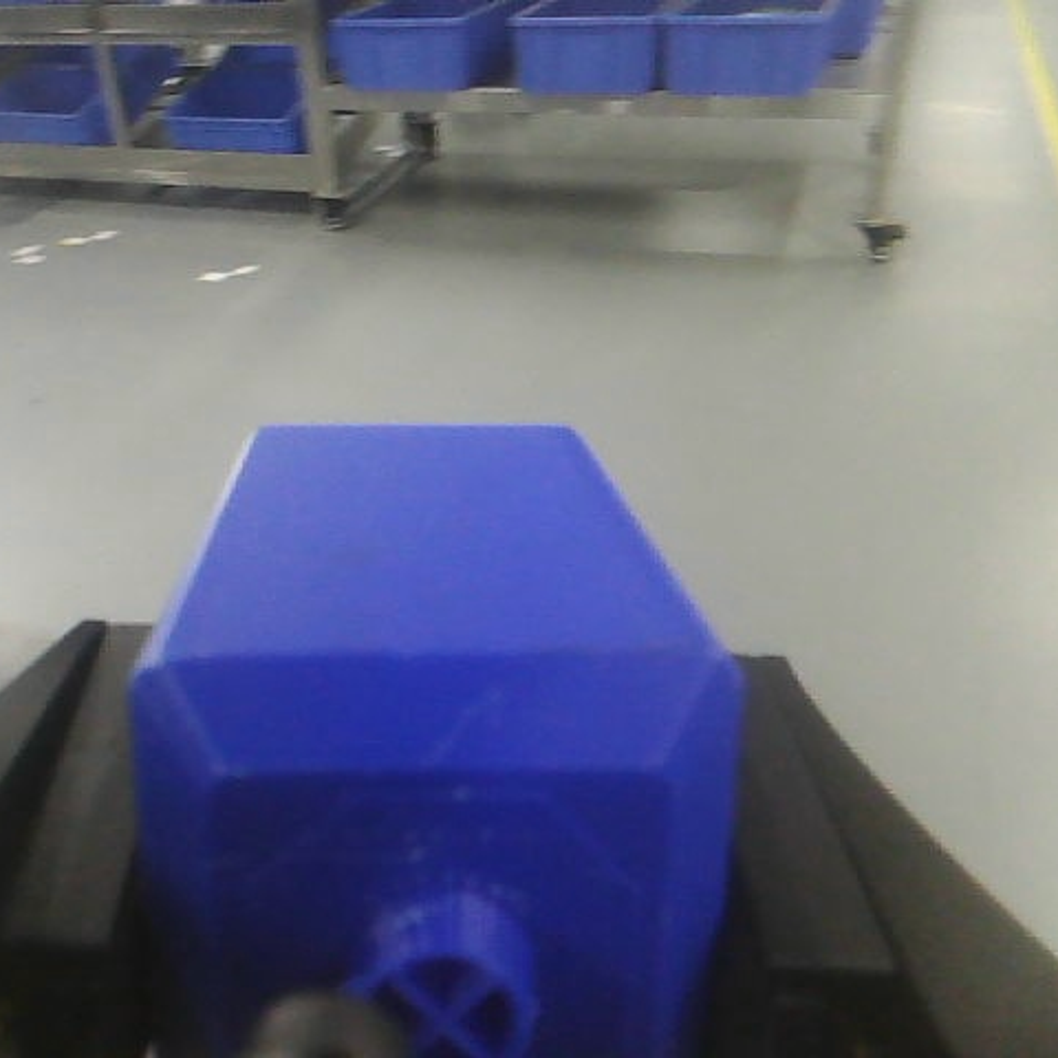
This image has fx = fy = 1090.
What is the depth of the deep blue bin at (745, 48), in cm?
225.8
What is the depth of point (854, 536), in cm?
172.5
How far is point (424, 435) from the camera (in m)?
0.193
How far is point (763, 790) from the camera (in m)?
0.091
